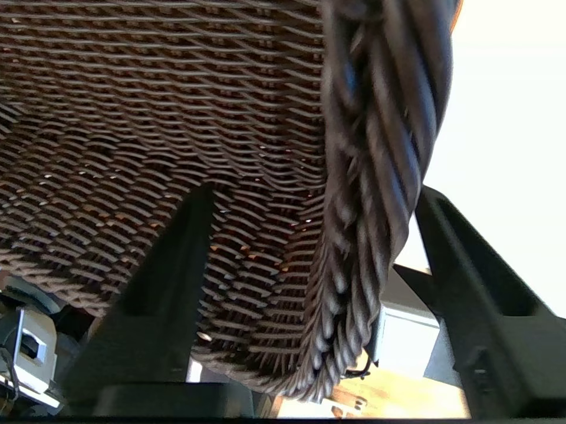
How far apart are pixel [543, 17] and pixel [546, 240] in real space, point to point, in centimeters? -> 17.2 centimetres
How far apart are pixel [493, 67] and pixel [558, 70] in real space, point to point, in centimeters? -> 3.7 centimetres
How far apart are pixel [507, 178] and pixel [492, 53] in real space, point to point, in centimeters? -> 10.1 centimetres
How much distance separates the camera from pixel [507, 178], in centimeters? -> 29.6 centimetres
